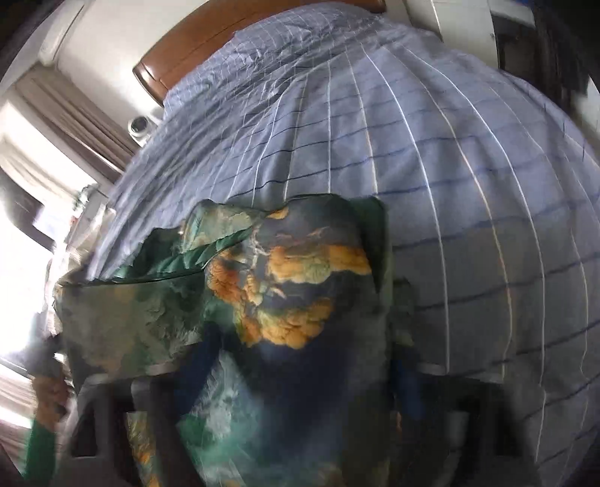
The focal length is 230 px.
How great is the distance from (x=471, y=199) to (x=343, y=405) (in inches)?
6.83

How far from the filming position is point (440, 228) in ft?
0.484

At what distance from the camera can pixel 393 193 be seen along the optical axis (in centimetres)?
18.0

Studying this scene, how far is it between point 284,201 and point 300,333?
6.79 inches

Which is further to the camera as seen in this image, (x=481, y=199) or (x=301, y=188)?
(x=301, y=188)

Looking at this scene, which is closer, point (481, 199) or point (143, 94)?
point (481, 199)

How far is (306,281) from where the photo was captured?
0.090 meters

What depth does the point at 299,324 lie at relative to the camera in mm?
85

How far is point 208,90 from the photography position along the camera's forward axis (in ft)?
2.874

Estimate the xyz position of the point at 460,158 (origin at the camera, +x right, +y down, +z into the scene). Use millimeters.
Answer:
(150, -93, 156)

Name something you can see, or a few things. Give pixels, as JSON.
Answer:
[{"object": "green sleeve", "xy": [40, 451]}, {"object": "wooden headboard", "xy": [195, 41]}, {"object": "garment", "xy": [293, 285]}]

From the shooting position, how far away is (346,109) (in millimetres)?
261

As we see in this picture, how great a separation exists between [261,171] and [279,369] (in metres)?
0.249

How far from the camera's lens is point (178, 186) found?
40.2 centimetres

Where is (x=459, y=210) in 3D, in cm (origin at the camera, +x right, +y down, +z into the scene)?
(12.7, -3.8, 14.4)

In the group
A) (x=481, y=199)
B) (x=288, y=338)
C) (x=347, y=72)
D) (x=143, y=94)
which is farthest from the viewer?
(x=143, y=94)

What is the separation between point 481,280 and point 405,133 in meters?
0.166

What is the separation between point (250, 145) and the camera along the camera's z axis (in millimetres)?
333
